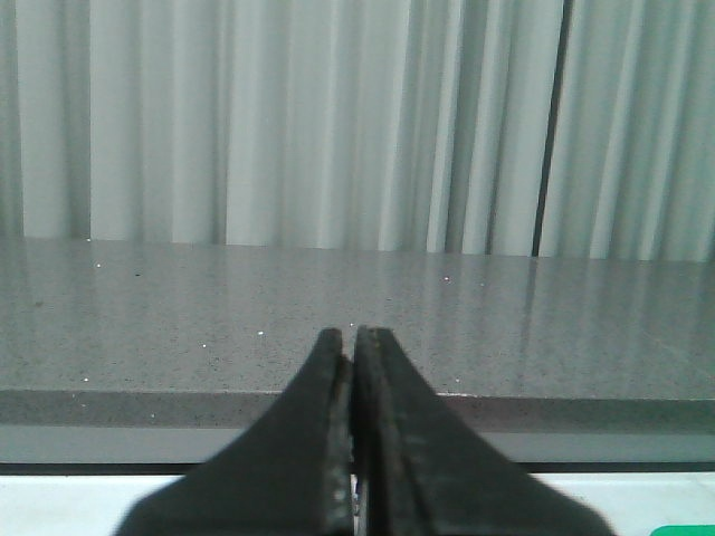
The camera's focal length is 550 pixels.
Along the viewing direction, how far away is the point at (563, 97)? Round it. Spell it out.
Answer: one hundred seven centimetres
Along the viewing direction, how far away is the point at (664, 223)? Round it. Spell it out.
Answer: one hundred fifteen centimetres
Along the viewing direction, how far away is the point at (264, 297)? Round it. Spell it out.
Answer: eighty-three centimetres
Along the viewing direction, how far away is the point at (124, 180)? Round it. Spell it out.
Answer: one hundred four centimetres
